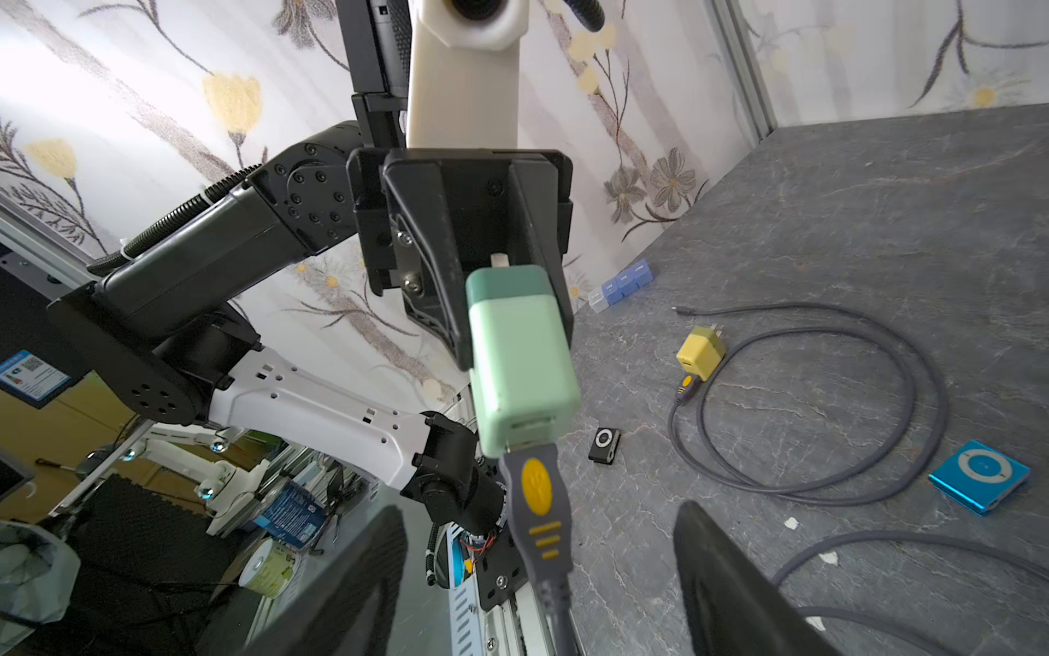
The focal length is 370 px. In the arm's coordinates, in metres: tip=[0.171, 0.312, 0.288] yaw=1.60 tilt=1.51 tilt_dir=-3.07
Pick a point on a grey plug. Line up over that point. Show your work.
Grey plug: at (536, 498)
Going straight down, the gripper lands at: (548, 542)
Error right in the image ≈ -0.001 m
Error up in the image ≈ 0.009 m
Image right, in the arm's axes = (cos(yaw), sin(yaw)) = (cos(1.60), sin(1.60)) = (-0.029, 1.000)
Image up, in the arm's axes = (-sin(yaw), cos(yaw)) = (-1.000, -0.029)
Move = error right · image right + error up · image up = -0.001 · (-0.029, 1.000) + 0.009 · (-1.000, -0.029) = (-0.009, -0.001) m
New position = tip + move = (0.171, 0.312) + (-0.009, -0.001) = (0.162, 0.311) m
Length of the move = √((-0.009)² + (-0.001)²) = 0.009 m
Lined up before the move (within 0.02 m)? 0.009 < 0.02, so yes
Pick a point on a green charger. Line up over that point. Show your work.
Green charger: at (520, 364)
Going straight down, the gripper lands at: (548, 542)
Error right in the image ≈ 0.014 m (as if seen from straight overhead; perspective puts the point's pixel left of the landing spot)
Error up in the image ≈ 0.026 m
Image right, in the arm's axes = (cos(yaw), sin(yaw)) = (cos(1.60), sin(1.60)) = (-0.029, 1.000)
Image up, in the arm's axes = (-sin(yaw), cos(yaw)) = (-1.000, -0.029)
Move = error right · image right + error up · image up = 0.014 · (-0.029, 1.000) + 0.026 · (-1.000, -0.029) = (-0.026, 0.013) m
New position = tip + move = (0.171, 0.312) + (-0.026, 0.013) = (0.145, 0.325) m
Length of the move = √((-0.026)² + 0.013²) = 0.029 m
Lined up before the move (within 0.02 m)? 0.029 ≥ 0.02, so no
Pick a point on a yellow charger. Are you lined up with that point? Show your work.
Yellow charger: at (700, 353)
Going straight down, the gripper lands at: (548, 542)
Error right in the image ≈ 0.060 m
Error up in the image ≈ 0.281 m
Image right, in the arm's axes = (cos(yaw), sin(yaw)) = (cos(1.60), sin(1.60)) = (-0.029, 1.000)
Image up, in the arm's axes = (-sin(yaw), cos(yaw)) = (-1.000, -0.029)
Move = error right · image right + error up · image up = 0.060 · (-0.029, 1.000) + 0.281 · (-1.000, -0.029) = (-0.283, 0.052) m
New position = tip + move = (0.171, 0.312) + (-0.283, 0.052) = (-0.112, 0.364) m
Length of the move = √((-0.283)² + 0.052²) = 0.288 m
Lined up (within 0.02 m)? 0.288 ≥ 0.02, so no
